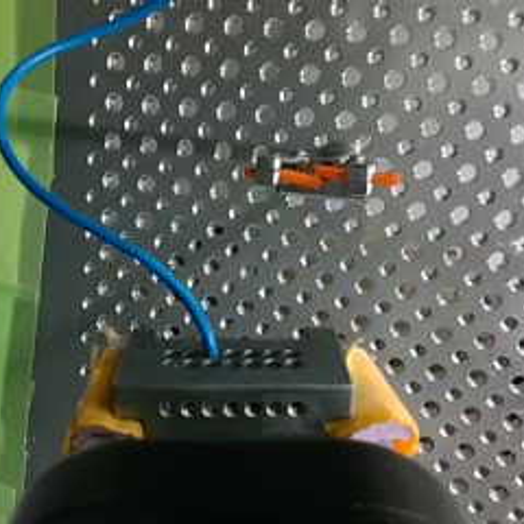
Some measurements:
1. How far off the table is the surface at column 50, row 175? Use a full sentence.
The surface at column 50, row 175 is 0.0 cm above the table.
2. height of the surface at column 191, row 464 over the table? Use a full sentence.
Measured up from the table, the surface at column 191, row 464 is at 26.5 cm.
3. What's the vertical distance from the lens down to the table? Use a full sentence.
The lens's height over the table is 33.6 cm.
